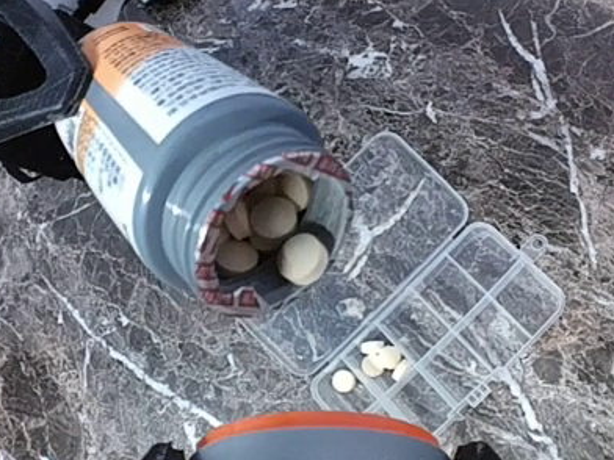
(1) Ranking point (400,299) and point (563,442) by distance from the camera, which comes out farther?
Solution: point (400,299)
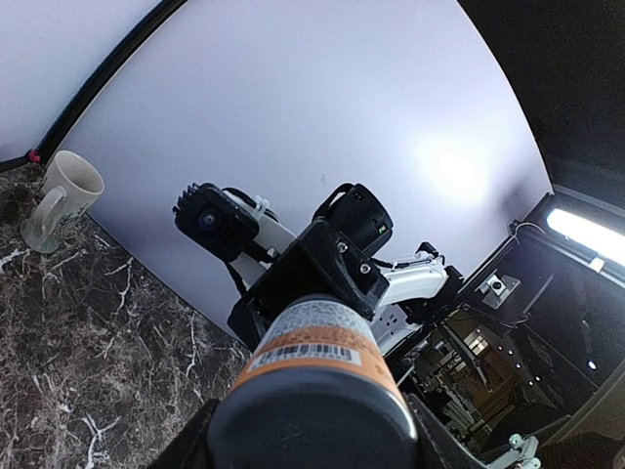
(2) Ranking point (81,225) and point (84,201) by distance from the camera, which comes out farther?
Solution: point (81,225)
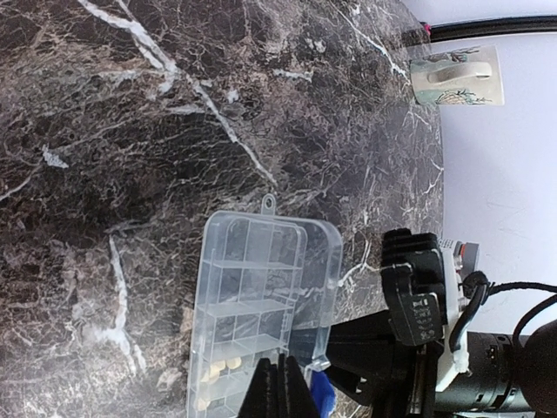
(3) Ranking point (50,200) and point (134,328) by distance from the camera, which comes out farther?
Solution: point (134,328)
